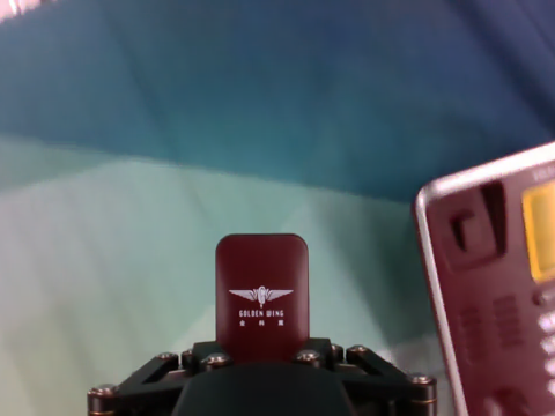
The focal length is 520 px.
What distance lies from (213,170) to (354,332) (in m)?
0.169

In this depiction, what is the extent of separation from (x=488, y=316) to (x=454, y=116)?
165 millimetres

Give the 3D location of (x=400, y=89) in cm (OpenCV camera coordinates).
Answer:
(9.9, -9.5, 42.3)

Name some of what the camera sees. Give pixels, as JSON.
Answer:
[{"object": "maroon telephone", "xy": [545, 294]}, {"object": "dark red handset", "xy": [261, 287]}]

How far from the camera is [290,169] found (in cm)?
41.3

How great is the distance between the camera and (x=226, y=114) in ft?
1.347

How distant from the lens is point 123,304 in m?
0.398

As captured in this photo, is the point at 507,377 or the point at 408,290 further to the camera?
the point at 408,290

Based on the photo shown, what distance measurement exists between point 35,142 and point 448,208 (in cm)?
30.5

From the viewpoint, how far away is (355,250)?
0.415 m

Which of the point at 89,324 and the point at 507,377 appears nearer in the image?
the point at 507,377

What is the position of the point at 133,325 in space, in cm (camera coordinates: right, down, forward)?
(-11.1, 9.0, 39.8)

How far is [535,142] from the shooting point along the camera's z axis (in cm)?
43.1

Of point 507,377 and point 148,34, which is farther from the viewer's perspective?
point 148,34

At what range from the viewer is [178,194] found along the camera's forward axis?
405 millimetres

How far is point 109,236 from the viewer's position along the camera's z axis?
399 mm

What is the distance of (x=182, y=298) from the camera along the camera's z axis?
1.319ft

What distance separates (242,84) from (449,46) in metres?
0.170
